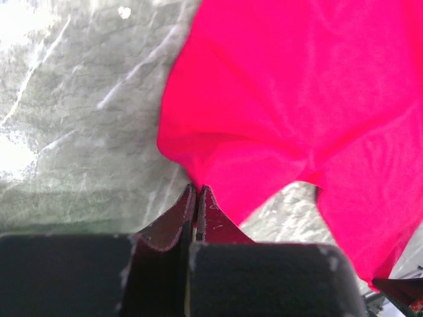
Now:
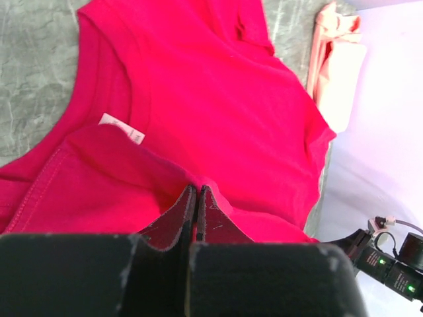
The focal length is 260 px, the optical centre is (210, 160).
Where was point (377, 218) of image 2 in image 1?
out of view
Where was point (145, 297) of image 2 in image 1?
on the gripper
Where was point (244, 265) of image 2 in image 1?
on the gripper
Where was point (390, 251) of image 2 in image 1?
out of view
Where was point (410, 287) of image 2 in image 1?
out of view
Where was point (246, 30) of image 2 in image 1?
out of view
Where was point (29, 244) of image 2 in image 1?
on the gripper
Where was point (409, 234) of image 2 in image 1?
out of view
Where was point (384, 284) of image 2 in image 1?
out of view
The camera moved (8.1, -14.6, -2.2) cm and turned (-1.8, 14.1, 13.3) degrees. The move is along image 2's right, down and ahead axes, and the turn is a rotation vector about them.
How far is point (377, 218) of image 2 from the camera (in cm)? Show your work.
Same point in image 1: out of view, so can't triangulate
Depth ≈ 60.1 cm
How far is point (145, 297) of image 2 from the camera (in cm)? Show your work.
Same point in image 1: it moves with the camera, so can't triangulate
Depth ≈ 4.4 cm
